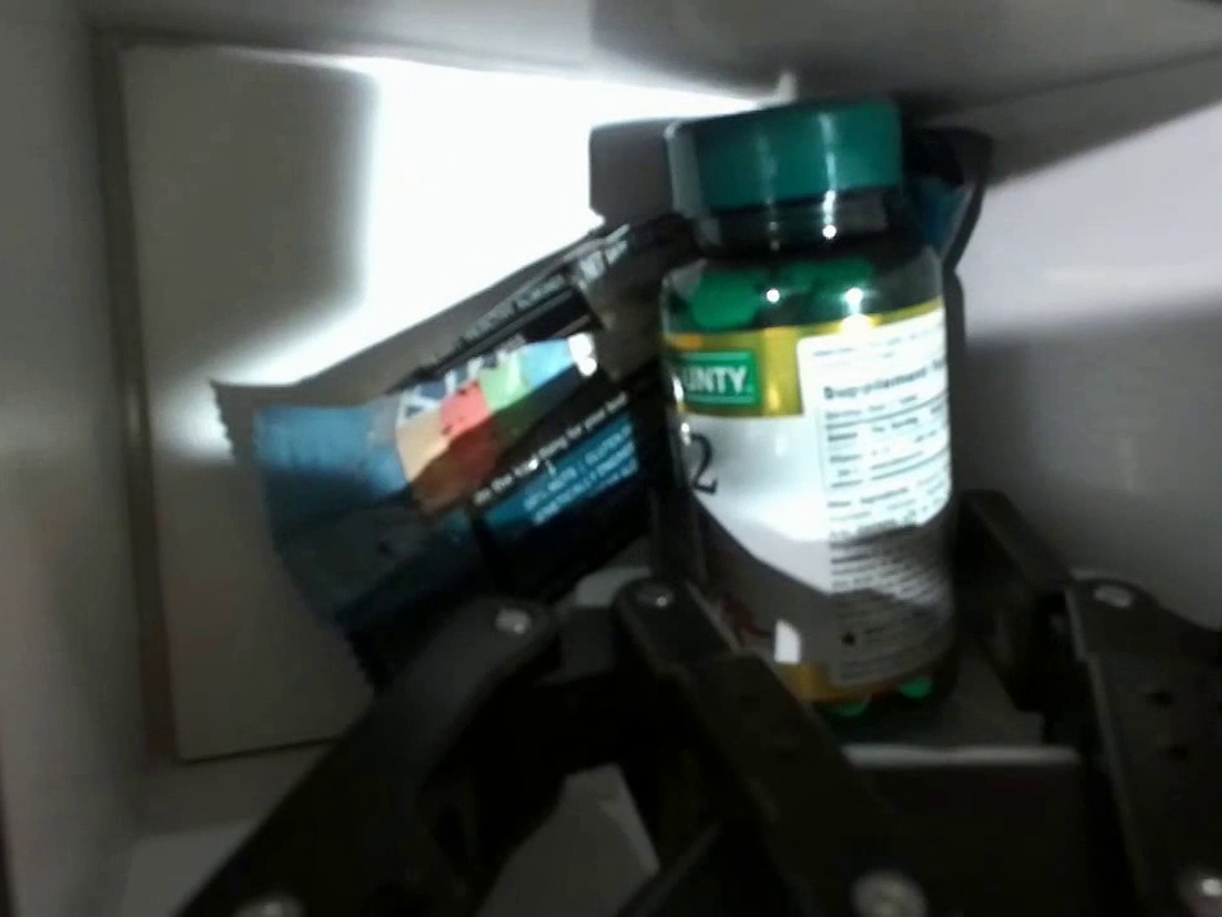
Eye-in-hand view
the bottle near column 802, row 303 maximum length - 0.095 meters
the bottle near column 802, row 303 depth - 0.140 meters
the bottle near column 802, row 303 grasp width - 0.045 meters
